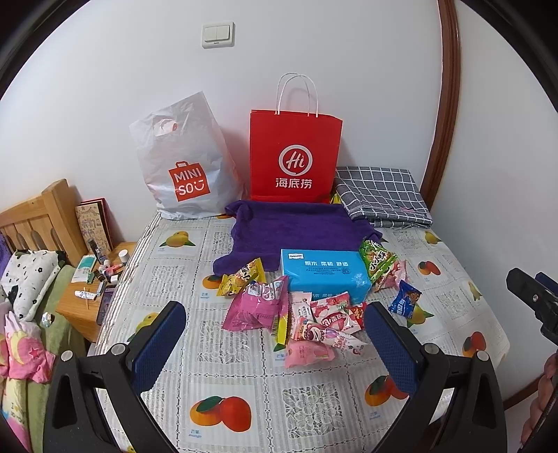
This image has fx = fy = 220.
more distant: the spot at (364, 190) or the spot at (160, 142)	The spot at (364, 190)
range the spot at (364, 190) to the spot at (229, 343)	56.0 cm
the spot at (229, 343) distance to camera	29.5 cm
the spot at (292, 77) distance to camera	46.7 cm
